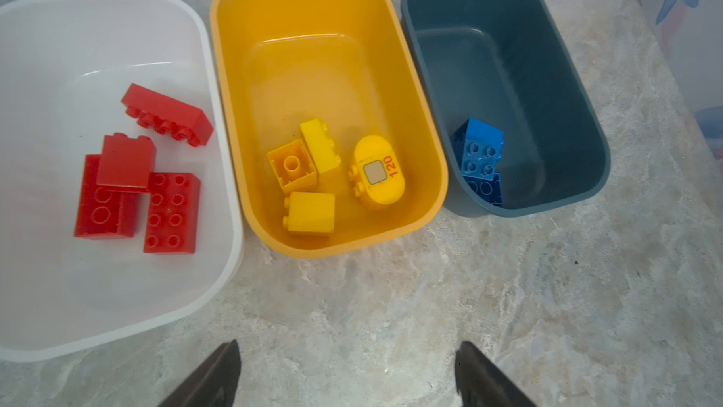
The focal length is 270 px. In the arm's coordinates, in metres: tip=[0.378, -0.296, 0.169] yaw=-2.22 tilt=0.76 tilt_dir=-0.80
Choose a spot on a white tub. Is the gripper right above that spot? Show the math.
White tub: at (54, 289)
Spot straight below the gripper: (320, 315)
Offset right in the picture ~ -0.207 m
Offset up in the picture ~ 0.024 m
Picture right, in the arm's axes = (cos(yaw), sin(yaw)) = (cos(-2.22), sin(-2.22)) = (-0.605, -0.797)
Picture up, in the arm's axes = (-sin(yaw), cos(yaw)) = (0.797, -0.605)
Move = offset right * picture right + offset up * picture up = -0.207 * (-0.605, -0.797) + 0.024 * (0.797, -0.605) = (0.144, 0.150) m
New position = tip + move = (0.378, -0.296) + (0.144, 0.150) = (0.522, -0.146) m
Length of the move = sqrt(0.144**2 + 0.150**2) = 0.208 m
Lined up (within 0.02 m)? 0.208 >= 0.02, so no
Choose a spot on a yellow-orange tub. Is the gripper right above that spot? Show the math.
Yellow-orange tub: at (322, 13)
Spot straight below the gripper: (320, 315)
Offset right in the picture ~ -0.005 m
Offset up in the picture ~ 0.283 m
Picture right, in the arm's axes = (cos(yaw), sin(yaw)) = (cos(-2.22), sin(-2.22)) = (-0.605, -0.797)
Picture up, in the arm's axes = (-sin(yaw), cos(yaw)) = (0.797, -0.605)
Move = offset right * picture right + offset up * picture up = -0.005 * (-0.605, -0.797) + 0.283 * (0.797, -0.605) = (0.229, -0.167) m
New position = tip + move = (0.378, -0.296) + (0.229, -0.167) = (0.607, -0.463) m
Length of the move = sqrt(0.229**2 + (-0.167)**2) = 0.283 m
Lined up (within 0.02 m)? 0.283 >= 0.02, so no
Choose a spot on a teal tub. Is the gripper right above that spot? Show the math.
Teal tub: at (549, 62)
Spot straight below the gripper: (320, 315)
Offset right in the picture ~ 0.233 m
Offset up in the picture ~ 0.234 m
Picture right, in the arm's axes = (cos(yaw), sin(yaw)) = (cos(-2.22), sin(-2.22)) = (-0.605, -0.797)
Picture up, in the arm's axes = (-sin(yaw), cos(yaw)) = (0.797, -0.605)
Move = offset right * picture right + offset up * picture up = 0.233 * (-0.605, -0.797) + 0.234 * (0.797, -0.605) = (0.046, -0.327) m
New position = tip + move = (0.378, -0.296) + (0.046, -0.327) = (0.424, -0.623) m
Length of the move = sqrt(0.046**2 + (-0.327)**2) = 0.330 m
Lined up (within 0.02 m)? 0.330 >= 0.02, so no
